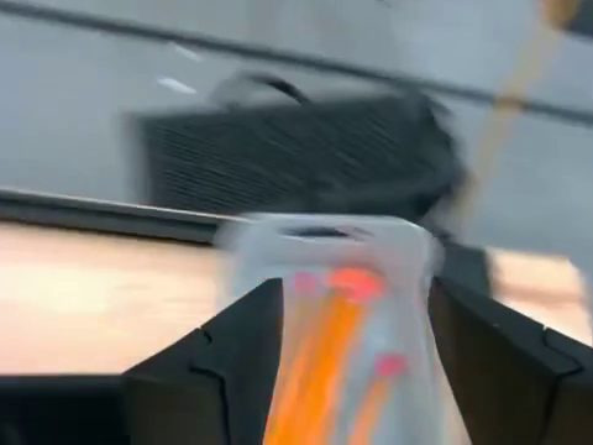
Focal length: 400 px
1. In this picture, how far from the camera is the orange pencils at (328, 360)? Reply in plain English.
0.9 ft or so.
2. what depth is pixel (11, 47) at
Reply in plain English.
I'd say 4.3 ft.
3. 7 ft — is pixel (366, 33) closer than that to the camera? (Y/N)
Y
